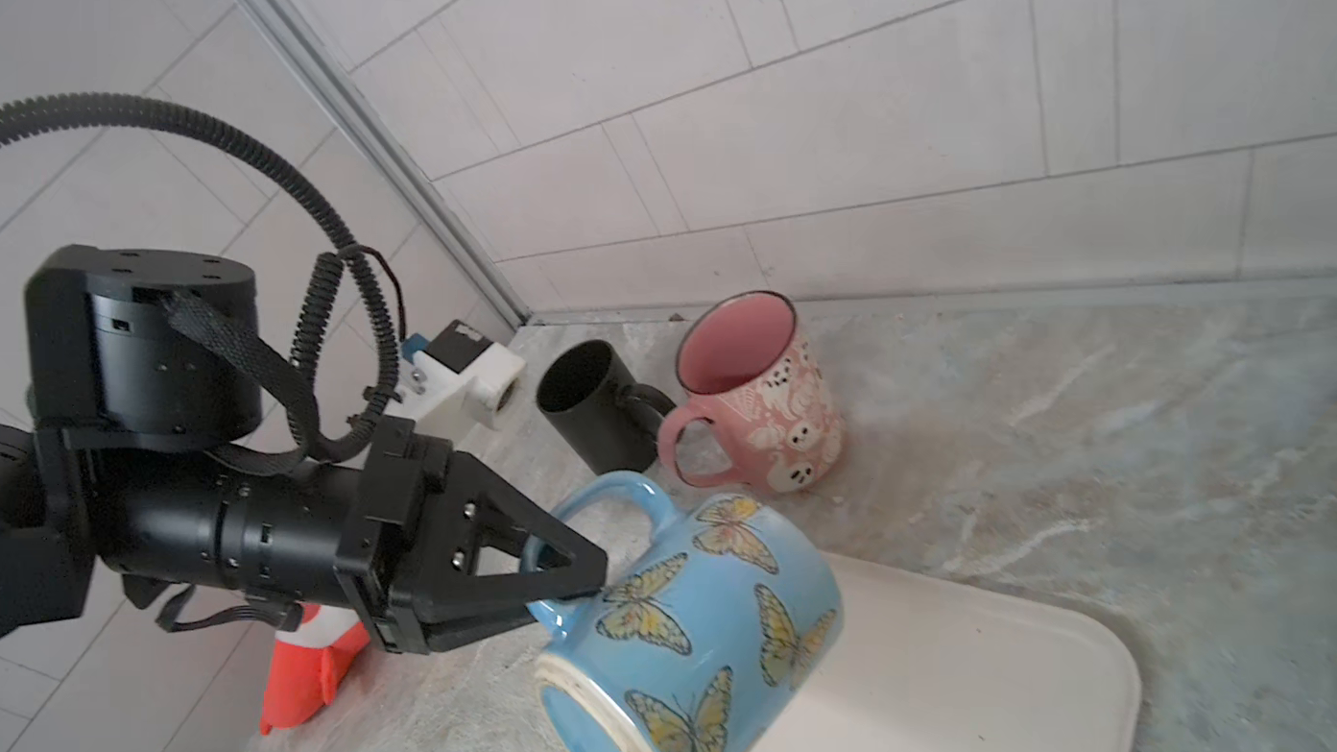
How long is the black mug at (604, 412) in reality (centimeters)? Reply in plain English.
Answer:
The physical length of the black mug at (604, 412) comes to roughly 12.3 cm.
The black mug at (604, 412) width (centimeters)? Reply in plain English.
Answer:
The black mug at (604, 412) measures 7.7 cm across.
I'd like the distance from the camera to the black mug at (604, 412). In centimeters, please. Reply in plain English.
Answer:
Relative to the camera, the black mug at (604, 412) sits at a depth of 54.2 cm.
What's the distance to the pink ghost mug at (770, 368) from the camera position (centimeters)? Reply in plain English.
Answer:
The scene depth at the pink ghost mug at (770, 368) is 41.0 cm.
